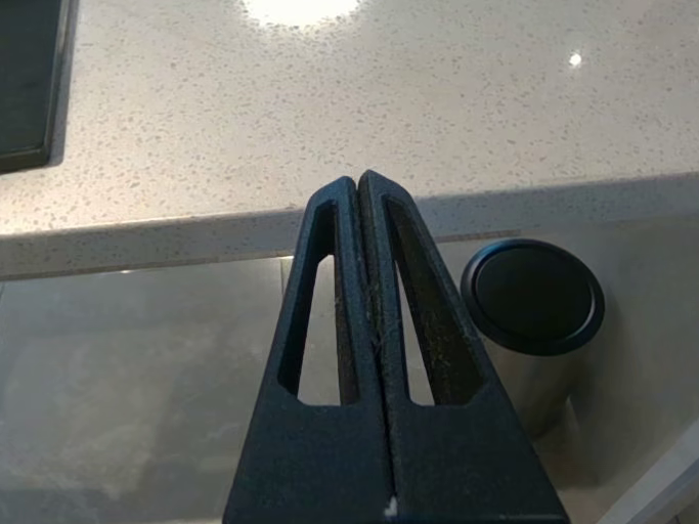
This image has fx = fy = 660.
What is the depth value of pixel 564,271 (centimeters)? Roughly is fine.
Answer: 99 cm.
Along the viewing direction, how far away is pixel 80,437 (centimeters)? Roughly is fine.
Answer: 115 cm.
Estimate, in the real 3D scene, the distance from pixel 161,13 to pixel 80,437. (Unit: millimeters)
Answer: 887 mm.
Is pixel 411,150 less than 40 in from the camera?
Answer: Yes.
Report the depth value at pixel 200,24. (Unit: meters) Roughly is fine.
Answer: 0.49 m.
